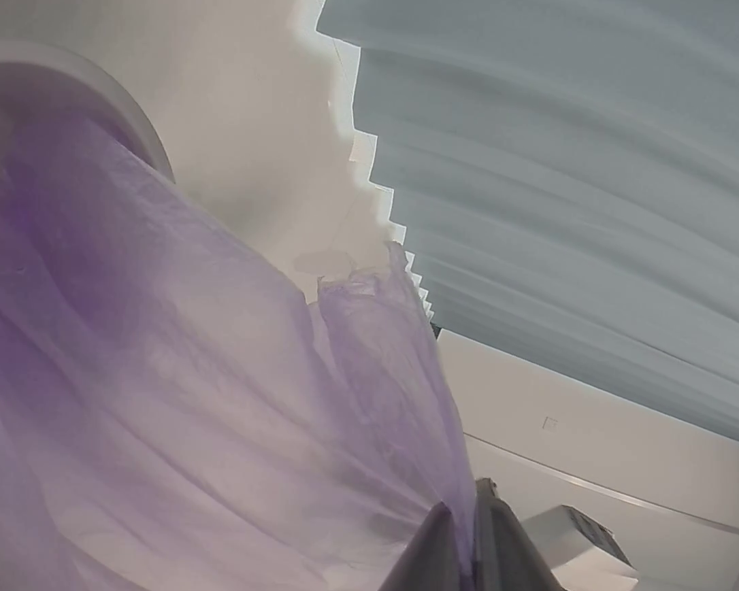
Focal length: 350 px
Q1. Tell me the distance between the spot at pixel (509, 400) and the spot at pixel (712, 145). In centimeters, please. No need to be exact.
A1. 187 cm

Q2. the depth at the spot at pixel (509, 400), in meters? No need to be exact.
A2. 1.93 m

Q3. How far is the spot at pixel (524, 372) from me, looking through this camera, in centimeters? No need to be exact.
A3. 193 cm

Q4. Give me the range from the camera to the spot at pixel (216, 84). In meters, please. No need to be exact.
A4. 0.45 m

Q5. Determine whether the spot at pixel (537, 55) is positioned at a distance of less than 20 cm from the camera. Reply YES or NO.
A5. NO

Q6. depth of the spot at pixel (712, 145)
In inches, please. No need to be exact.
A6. 12 in

